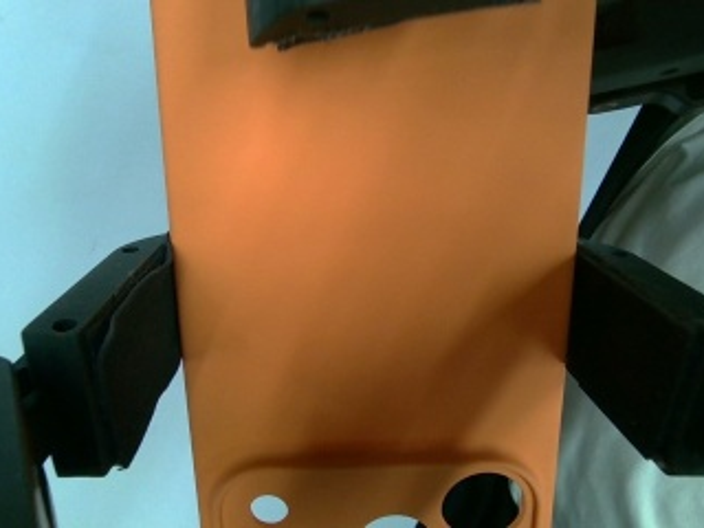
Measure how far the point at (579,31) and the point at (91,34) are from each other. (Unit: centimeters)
18.2 cm
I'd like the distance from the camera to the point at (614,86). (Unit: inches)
4.0 in
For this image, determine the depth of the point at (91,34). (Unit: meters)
0.183 m
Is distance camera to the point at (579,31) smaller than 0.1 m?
yep
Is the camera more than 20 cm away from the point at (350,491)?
nope
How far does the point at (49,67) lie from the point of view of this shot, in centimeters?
18.2 cm
